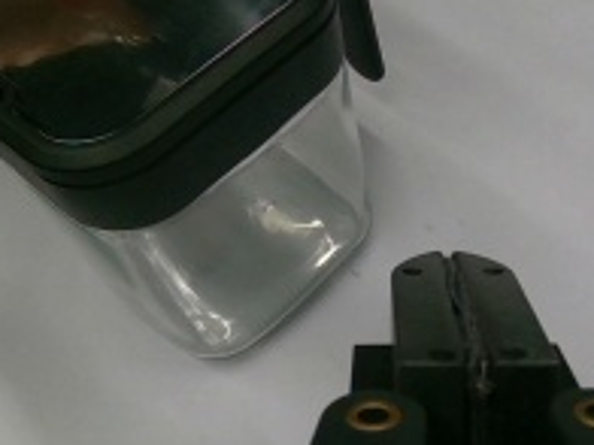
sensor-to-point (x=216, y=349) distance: 0.19 metres
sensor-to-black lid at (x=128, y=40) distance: 0.14 metres
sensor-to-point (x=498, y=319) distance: 0.08 metres
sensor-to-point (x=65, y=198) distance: 0.13 metres
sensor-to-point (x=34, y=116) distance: 0.13 metres
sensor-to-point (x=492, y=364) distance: 0.07 metres
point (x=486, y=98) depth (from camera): 0.23 metres
